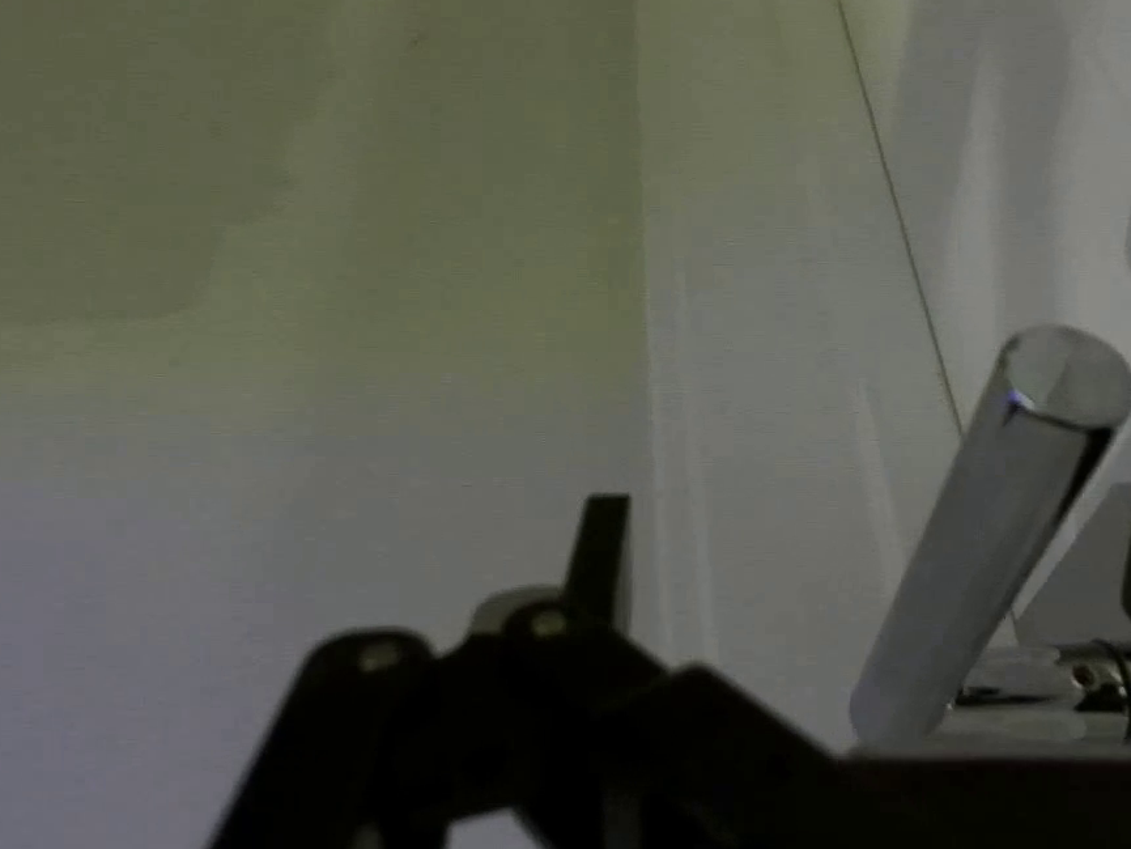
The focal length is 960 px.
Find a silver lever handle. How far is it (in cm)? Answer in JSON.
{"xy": [1054, 407], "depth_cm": 11.6}
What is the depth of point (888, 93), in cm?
41.4
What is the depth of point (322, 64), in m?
0.649
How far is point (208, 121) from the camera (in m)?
0.616
